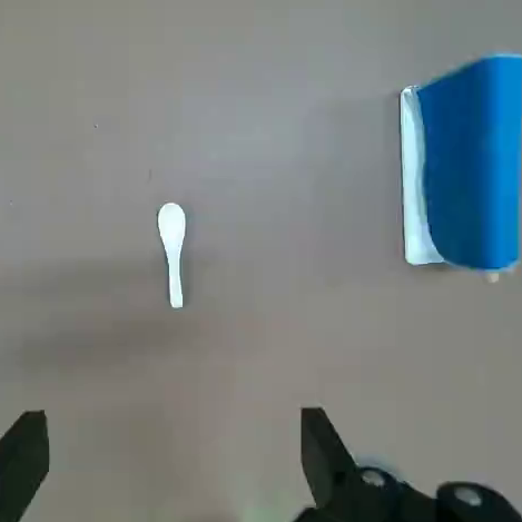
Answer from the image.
Prompt: What's the distance between the gripper's fingertips and the white spoon seen at (171, 218)?
A) 26.2 cm
B) 15.3 cm
C) 9.0 cm
D) 44.8 cm
Response: D

